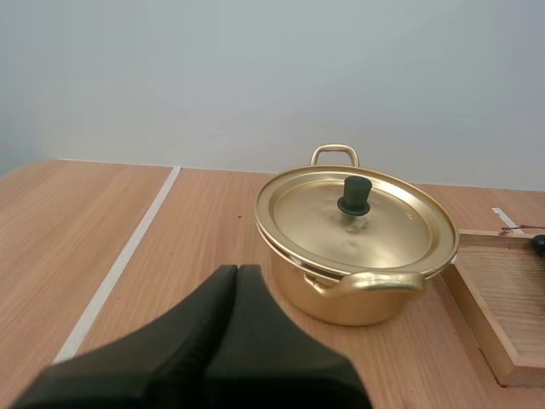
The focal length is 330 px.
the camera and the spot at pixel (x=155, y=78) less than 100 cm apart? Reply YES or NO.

YES.

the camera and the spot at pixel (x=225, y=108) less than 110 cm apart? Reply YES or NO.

YES.

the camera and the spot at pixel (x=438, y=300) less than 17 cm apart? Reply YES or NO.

NO.

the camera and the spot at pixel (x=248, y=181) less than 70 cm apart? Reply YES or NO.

YES.

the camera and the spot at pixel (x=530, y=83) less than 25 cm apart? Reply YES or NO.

NO.

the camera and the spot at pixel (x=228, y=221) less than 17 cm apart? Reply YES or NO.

NO.

